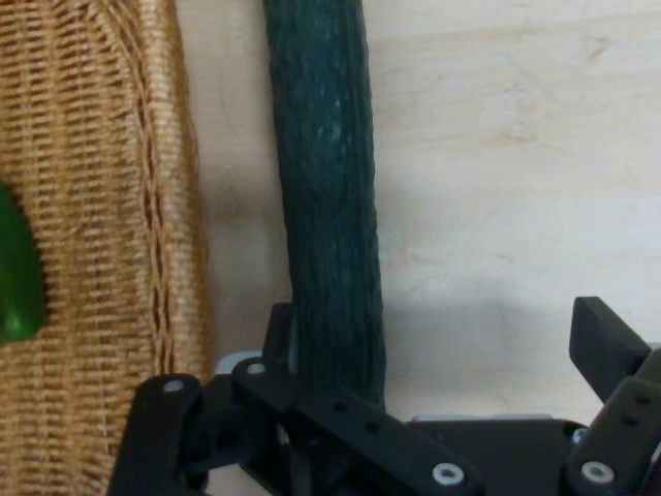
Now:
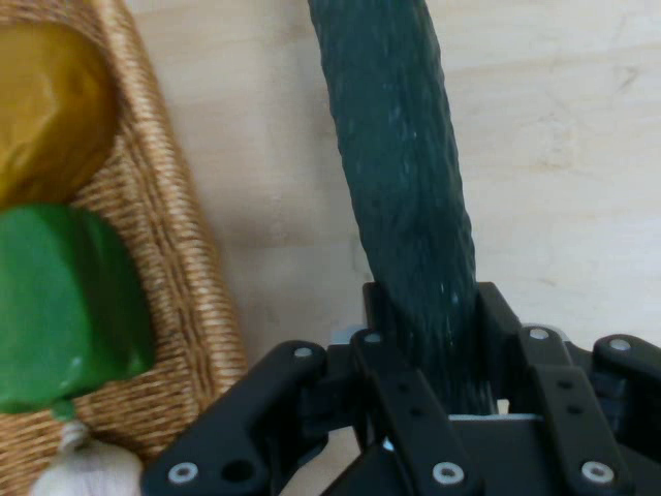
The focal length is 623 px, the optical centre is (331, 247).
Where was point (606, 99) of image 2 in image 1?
[574, 71]
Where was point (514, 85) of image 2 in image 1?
[480, 53]
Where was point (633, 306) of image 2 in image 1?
[593, 285]
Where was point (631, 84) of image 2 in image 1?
[600, 55]
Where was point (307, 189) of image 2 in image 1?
[263, 158]
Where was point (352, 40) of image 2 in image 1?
out of view
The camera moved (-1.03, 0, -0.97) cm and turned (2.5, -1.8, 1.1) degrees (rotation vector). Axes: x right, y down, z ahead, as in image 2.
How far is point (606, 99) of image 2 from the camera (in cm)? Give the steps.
In image 1: (574, 71)
Lens distortion: small
Without the rotation = (574, 71) rotated by (-2.5, 1.8, -1.1) degrees = (591, 93)
Disparity in x = 591 - 606 = -15 px
Pixels from centre = 591 - 331 = 260 px
Depth = (focal length · move right - pixels from centre · move ahead) / disparity = (623 · (-1.03) - 260 · (-0.97)) / (-15) = (-641.69 - (-252.2)) / (-15) = -389.49 / (-15) = 26.0 cm
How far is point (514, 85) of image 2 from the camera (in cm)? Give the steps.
In image 1: (480, 53)
Lens distortion: small
Without the rotation = (480, 53) rotated by (-2.5, 1.8, -1.1) degrees = (495, 78)
Disparity in x = 495 - 514 = -19 px
Pixels from centre = 495 - 331 = 164 px
Depth = (focal length · move right - pixels from centre · move ahead) / disparity = (623 · (-1.03) - 164 · (-0.97)) / (-19) = (-641.69 - (-159.08)) / (-19) = -482.61 / (-19) = 25.4 cm
